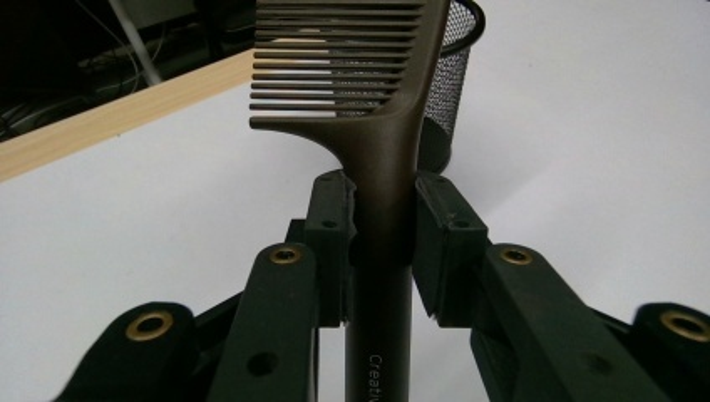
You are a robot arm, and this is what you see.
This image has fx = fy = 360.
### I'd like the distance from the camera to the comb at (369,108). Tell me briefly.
Roughly 82 mm.

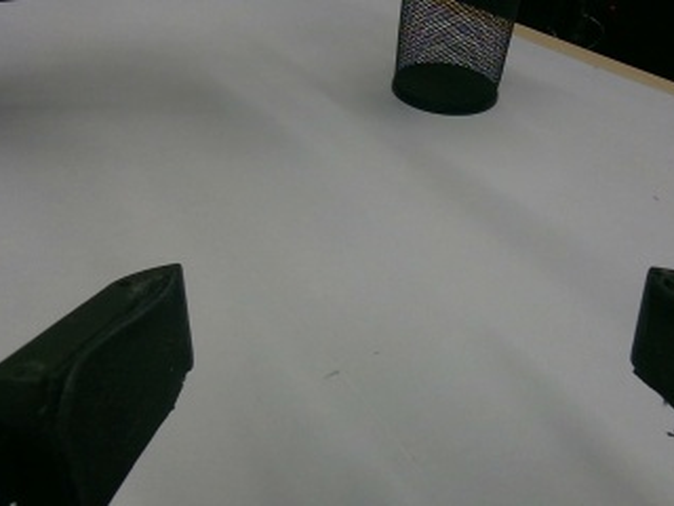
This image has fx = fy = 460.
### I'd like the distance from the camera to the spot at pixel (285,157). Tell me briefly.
Roughly 281 mm.

